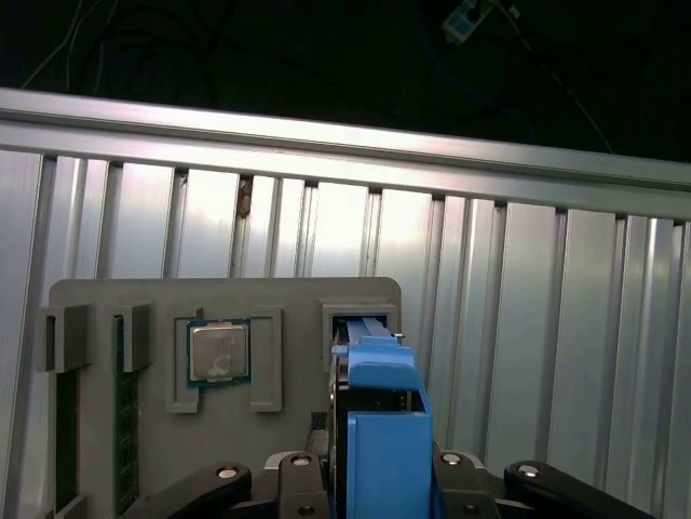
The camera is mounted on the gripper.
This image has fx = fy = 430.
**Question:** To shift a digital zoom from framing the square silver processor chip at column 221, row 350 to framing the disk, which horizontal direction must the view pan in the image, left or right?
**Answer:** right

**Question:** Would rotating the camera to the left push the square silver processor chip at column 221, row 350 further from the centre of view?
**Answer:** no

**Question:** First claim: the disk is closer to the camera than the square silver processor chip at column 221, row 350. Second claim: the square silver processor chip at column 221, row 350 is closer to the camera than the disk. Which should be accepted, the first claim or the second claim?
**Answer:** the first claim

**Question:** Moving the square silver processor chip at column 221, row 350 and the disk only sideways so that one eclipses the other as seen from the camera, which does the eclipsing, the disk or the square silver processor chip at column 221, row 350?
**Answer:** the disk

